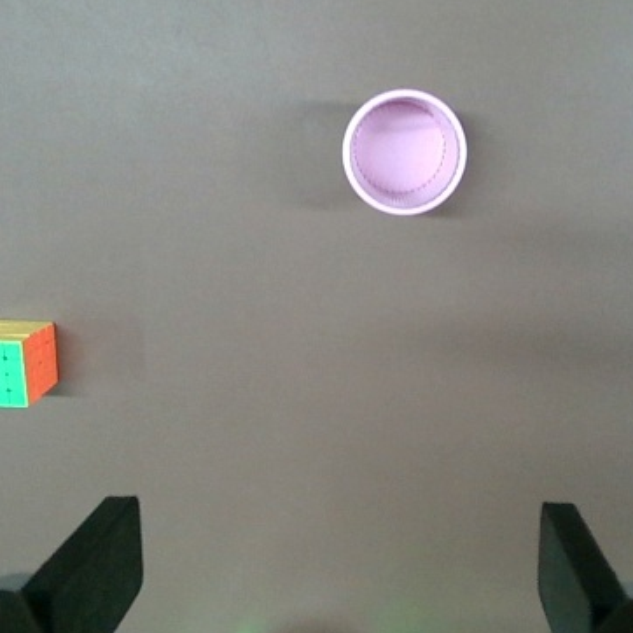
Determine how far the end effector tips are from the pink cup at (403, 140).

44.9 centimeters

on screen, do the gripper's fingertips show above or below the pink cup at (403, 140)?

below

